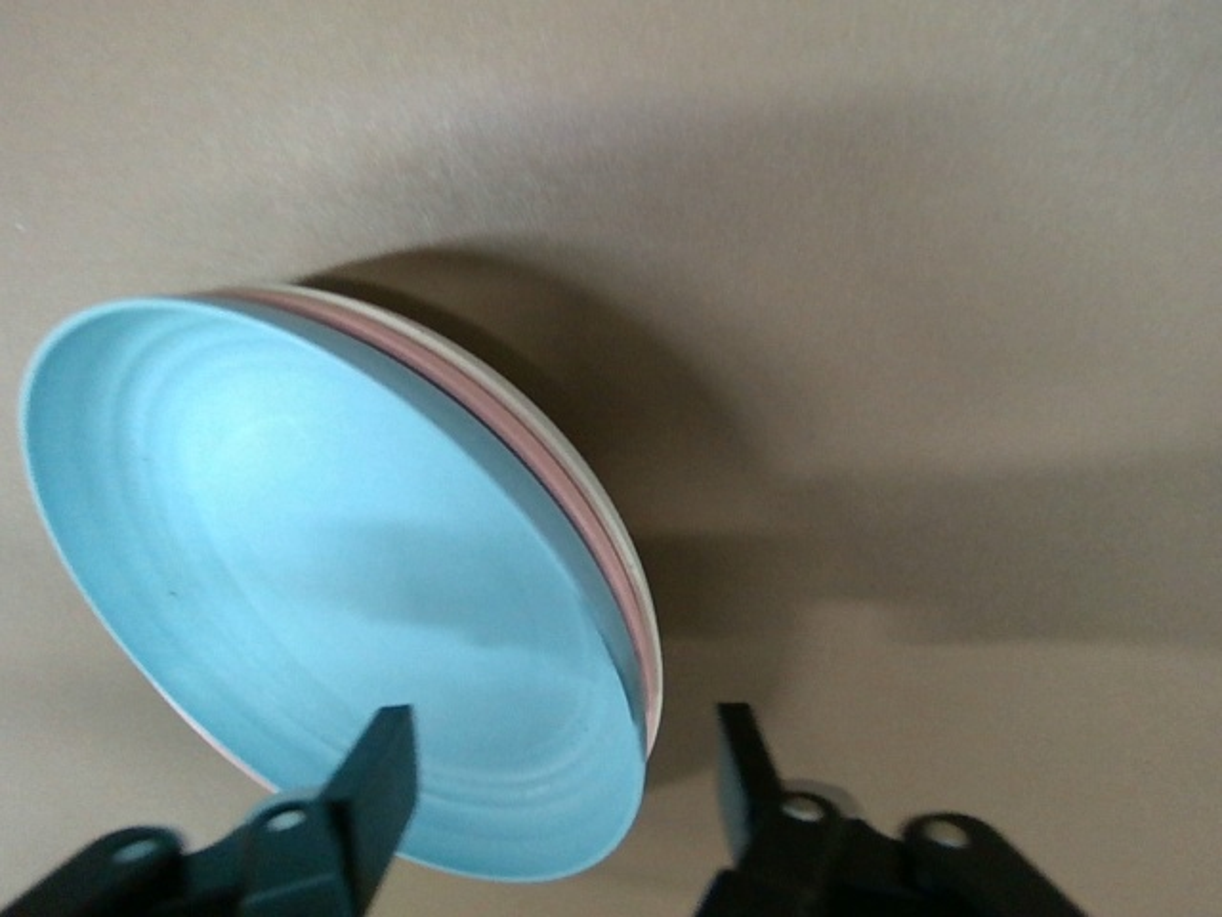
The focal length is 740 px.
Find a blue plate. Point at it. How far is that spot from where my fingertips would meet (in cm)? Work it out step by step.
Where the fingertips would meet: at (567, 730), depth ≈ 16.4 cm
Blue plate: at (308, 543), depth ≈ 21.6 cm
Forward = object depth - fingertip depth = 21.6 - 16.4 = 5.2 cm
Right of the fingertips ≈ -7.9 cm
Down from the fingertips ≈ -3.6 cm
Straight-line distance = sqrt(forward^2 + right^2 + down^2) = sqrt(5.2^2 + (-7.9)^2 + (-3.6)^2) = 10.1 cm
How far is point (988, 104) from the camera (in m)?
0.136
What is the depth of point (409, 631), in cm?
21.9
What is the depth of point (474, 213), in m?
0.177
